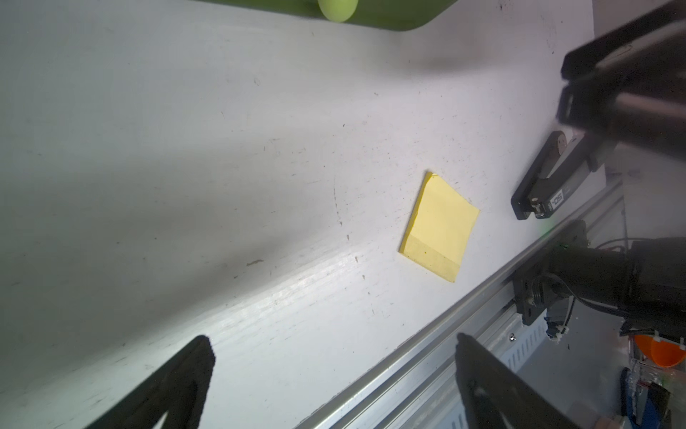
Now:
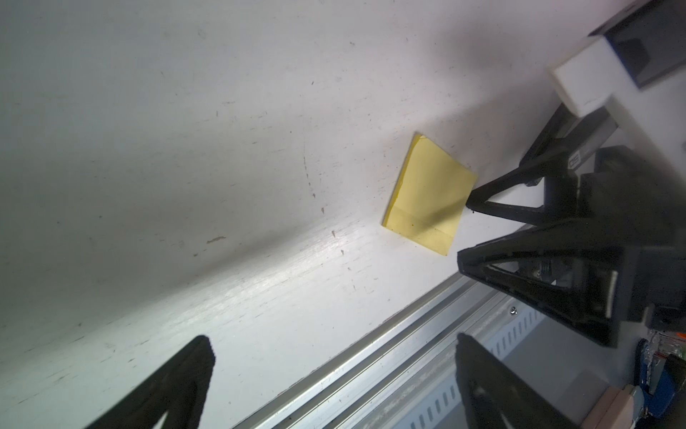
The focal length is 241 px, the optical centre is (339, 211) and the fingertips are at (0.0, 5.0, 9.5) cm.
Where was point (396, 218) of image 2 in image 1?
[411, 245]
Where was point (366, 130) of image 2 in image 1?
[385, 166]
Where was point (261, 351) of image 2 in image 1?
[287, 375]
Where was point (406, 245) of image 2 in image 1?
[419, 271]
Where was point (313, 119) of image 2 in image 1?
[343, 156]
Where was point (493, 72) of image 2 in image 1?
[488, 121]
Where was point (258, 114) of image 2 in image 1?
[298, 150]
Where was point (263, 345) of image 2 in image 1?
[289, 369]
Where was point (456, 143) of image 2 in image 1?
[459, 179]
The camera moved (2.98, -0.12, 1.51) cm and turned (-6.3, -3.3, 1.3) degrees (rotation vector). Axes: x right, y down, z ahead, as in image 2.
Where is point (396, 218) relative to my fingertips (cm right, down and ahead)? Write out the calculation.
In image 1: (411, 245)
Lens distortion: small
Without the rotation = (411, 245) rotated by (6.3, 3.3, -1.3) degrees = (426, 217)
Shift in x = 426 − 396 = 30 px
Pixels from centre = 426 − 339 = 87 px
Depth = (focal length × move right − pixels from centre × move ahead) / shift = (241 × 2.98 − 87 × 1.51) / 30 = (718.18 − 131.37) / 30 = 586.81 / 30 = 19.6 cm
Right of the camera = (x − centre x) × depth / focal length = (396 − 339) × 19.6 / 241 = 4.6 cm
Down from the camera = (y − centre y) × depth / focal length = (218 − 211) × 19.6 / 241 = 0.6 cm
Offset = (right, down, depth) − fingertips = (4.6, 0.6, 19.6) − (0.0, 5.0, 9.5) = (4.6, -4.4, 10.1) cm
Would the fingertips close on that exact spot? no
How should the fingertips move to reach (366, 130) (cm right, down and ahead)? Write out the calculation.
In image 1: (385, 166)
Lens distortion: small
Without the rotation = (385, 166) rotated by (6.3, 3.3, -1.3) degrees = (400, 136)
Shift in x = 400 − 366 = 34 px
Pixels from centre = 400 − 339 = 61 px
Depth = (focal length × move right − pixels from centre × move ahead) / shift = (241 × 2.98 − 61 × 1.51) / 34 = (718.18 − 92.11) / 34 = 626.07 / 34 = 18.4 cm
Right of the camera ≈ 2.0 cm
Down from the camera ≈ -5.8 cm
Offset = (right, down, depth) − fingertips = (2.0, -5.8, 18.4) − (0.0, 5.0, 9.5) = (2.0, -10.8, 8.9) cm
Would the fingertips close on that exact spot? no
